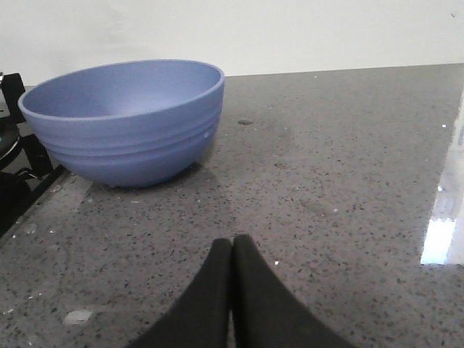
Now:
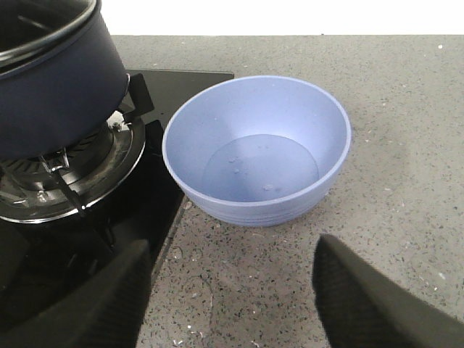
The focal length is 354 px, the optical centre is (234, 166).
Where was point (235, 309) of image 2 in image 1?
[97, 265]
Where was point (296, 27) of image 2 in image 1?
hidden
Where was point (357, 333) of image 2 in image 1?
on the gripper
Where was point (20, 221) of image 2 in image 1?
out of view
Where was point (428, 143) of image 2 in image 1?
[310, 125]
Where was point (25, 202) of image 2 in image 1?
out of view
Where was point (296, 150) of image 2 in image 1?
hidden
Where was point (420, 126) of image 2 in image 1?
[302, 117]
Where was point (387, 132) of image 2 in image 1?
[273, 122]
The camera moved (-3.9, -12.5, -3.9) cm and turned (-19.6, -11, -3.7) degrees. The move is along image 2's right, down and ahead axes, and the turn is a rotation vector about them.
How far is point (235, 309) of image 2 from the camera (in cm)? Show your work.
Same point in image 1: (97, 265)
Lens distortion: small
Corrected for the turn = (97, 265) rotated by (19.6, 11, 3.7) degrees = (172, 133)
Disparity in y = 133 − 309 = -176 px
Pixels from centre = 133 − 166 = -33 px
Depth = (focal length × move down − pixels from centre × move ahead) / disparity = (354 × (-12.5) − (-33) × (-3.9)) / (-176) = (-4425 − 128.7) / (-176) = -4553.7 / (-176) = 25.9 cm
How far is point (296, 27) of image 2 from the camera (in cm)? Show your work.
Same point in image 1: hidden, so can't triangulate
Depth by eye ≈ 50.9 cm
